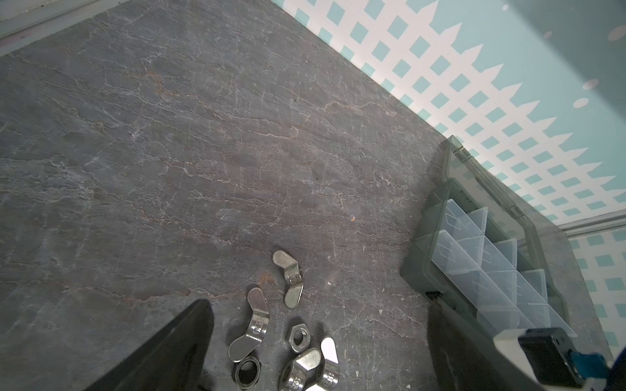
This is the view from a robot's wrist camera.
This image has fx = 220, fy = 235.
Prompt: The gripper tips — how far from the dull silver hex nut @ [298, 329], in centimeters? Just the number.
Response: 15

